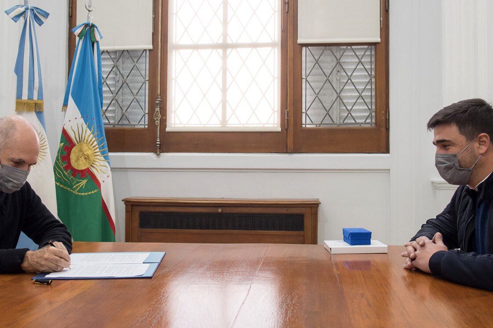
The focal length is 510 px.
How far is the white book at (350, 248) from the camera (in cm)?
201.0
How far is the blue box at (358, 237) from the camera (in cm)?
206.6
